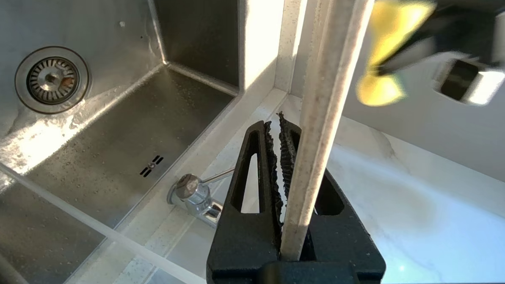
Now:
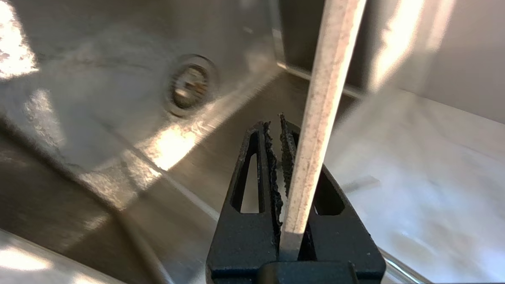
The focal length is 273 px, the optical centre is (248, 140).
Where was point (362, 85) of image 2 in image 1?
[238, 84]
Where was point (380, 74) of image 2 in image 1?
[251, 74]
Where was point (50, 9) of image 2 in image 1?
out of view
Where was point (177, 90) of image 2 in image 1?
[38, 84]
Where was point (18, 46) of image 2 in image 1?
out of view
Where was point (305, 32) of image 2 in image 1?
[183, 31]
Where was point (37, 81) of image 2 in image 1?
out of view
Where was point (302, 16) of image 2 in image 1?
[178, 15]
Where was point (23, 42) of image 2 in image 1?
out of view
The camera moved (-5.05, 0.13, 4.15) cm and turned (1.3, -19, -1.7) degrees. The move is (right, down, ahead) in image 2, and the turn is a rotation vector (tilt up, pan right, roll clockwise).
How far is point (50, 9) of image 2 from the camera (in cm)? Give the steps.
In image 1: out of view, so can't triangulate
Depth by eye ≈ 30.6 cm
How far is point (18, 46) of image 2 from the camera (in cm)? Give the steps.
In image 1: out of view, so can't triangulate
Depth by eye ≈ 30.0 cm
